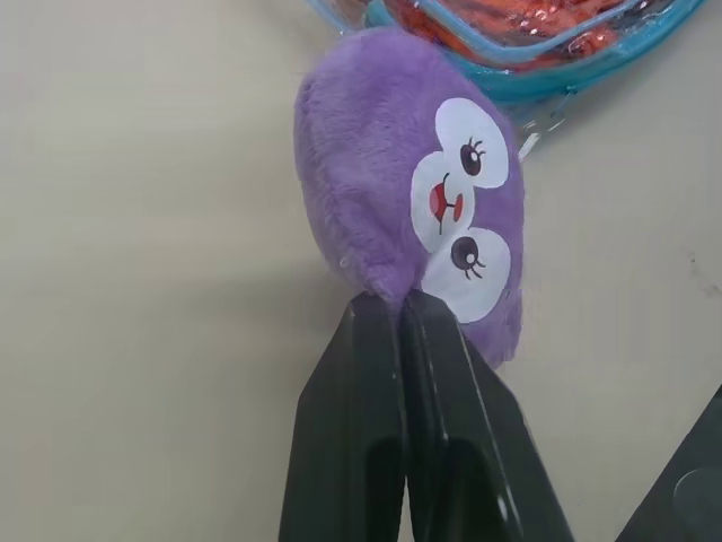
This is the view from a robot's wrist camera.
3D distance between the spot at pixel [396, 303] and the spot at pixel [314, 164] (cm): 4
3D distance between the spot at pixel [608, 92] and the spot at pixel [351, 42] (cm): 17
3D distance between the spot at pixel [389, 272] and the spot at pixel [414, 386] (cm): 3
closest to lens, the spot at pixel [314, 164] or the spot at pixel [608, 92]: spot at pixel [314, 164]
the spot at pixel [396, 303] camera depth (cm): 9
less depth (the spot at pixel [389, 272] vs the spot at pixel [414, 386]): spot at pixel [414, 386]
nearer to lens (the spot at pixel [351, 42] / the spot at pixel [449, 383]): spot at pixel [449, 383]
